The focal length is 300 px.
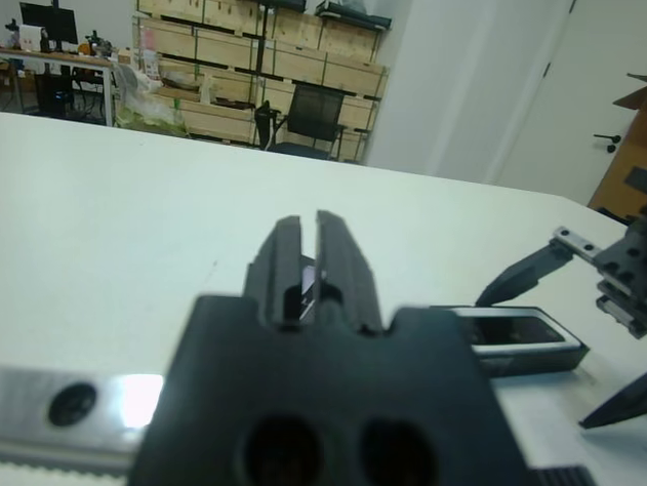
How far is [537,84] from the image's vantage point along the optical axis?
2.827 m

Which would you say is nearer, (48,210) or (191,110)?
(48,210)

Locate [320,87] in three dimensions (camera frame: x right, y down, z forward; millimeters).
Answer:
(-30, -1403, 2747)

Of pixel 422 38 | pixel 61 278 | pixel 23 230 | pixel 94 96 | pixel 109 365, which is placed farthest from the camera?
pixel 94 96

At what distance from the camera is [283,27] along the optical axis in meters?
2.845

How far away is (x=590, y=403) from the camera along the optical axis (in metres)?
0.212

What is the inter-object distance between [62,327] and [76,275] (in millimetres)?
56

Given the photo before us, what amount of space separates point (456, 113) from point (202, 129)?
2435 millimetres

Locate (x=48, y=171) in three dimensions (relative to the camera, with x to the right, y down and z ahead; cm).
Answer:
(-34.2, -8.9, 35.7)

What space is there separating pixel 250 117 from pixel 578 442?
10.262 ft

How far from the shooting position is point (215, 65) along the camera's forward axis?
9.409 feet

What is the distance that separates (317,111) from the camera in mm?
2772

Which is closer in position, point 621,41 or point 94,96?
point 621,41

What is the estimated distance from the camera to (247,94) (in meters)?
2.995

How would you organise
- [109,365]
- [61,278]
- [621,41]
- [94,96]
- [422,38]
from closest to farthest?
1. [109,365]
2. [61,278]
3. [621,41]
4. [422,38]
5. [94,96]

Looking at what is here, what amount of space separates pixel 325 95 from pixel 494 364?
113.74 inches

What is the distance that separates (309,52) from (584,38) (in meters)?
2.271

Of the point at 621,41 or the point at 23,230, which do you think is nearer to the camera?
the point at 23,230

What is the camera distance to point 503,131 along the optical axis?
3.004m

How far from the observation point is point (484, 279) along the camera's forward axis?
1.130 ft

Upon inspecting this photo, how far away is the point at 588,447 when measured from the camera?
180mm

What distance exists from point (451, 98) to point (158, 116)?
2564 mm

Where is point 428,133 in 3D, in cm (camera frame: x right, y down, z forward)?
(101.5, -106.4, 300.9)
